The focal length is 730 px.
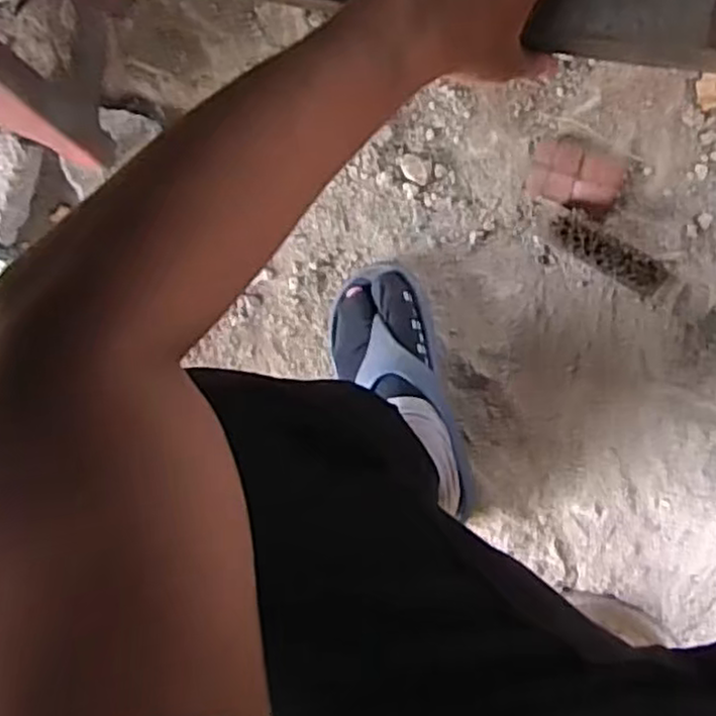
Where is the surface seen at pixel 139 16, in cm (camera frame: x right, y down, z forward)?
(-20.4, -32.3, 72.8)

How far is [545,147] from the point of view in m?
0.64

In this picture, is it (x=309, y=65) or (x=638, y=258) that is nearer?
(x=309, y=65)

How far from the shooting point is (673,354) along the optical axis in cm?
63.4

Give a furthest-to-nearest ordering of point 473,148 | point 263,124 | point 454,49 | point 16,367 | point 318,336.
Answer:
point 318,336, point 473,148, point 454,49, point 263,124, point 16,367

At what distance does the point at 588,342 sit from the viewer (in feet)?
2.14

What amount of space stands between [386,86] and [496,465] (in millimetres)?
427

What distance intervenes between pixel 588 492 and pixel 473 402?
5.41 inches

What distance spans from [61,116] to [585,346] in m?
0.51

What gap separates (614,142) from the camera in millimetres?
623

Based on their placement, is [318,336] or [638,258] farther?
[318,336]

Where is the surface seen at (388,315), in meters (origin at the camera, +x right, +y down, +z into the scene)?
(0.028, -0.037, 0.647)

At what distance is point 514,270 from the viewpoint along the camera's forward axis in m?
0.67

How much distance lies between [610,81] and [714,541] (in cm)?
42.5

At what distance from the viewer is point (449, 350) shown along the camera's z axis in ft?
2.21

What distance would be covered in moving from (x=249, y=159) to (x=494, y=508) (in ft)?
1.59

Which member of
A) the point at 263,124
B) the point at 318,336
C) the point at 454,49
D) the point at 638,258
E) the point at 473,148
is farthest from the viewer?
the point at 318,336

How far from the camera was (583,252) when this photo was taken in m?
0.61

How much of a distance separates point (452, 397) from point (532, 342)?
9.0 cm

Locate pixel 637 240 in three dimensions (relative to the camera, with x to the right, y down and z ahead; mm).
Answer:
(249, -104, 636)

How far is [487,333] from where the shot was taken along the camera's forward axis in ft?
2.20

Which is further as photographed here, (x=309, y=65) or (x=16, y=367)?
(x=309, y=65)

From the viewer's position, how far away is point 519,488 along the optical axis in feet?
2.21
